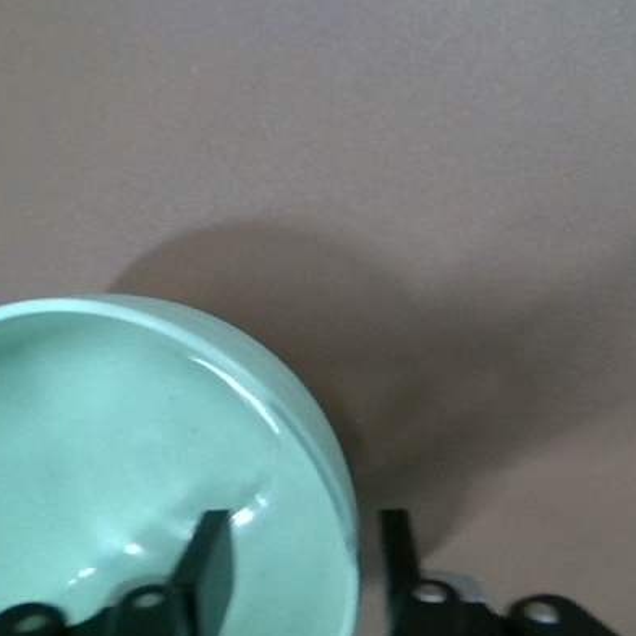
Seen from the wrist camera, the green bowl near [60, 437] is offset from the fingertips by 0.07 metres left.
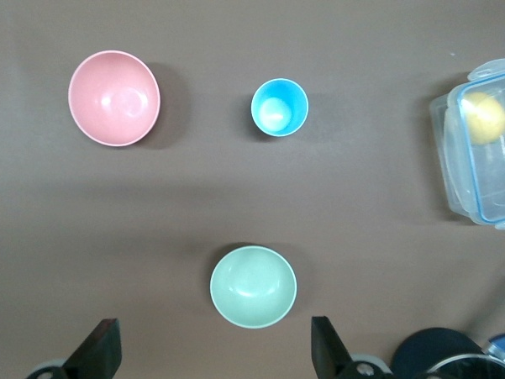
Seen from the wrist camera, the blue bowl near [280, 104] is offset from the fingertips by 0.08 metres right.
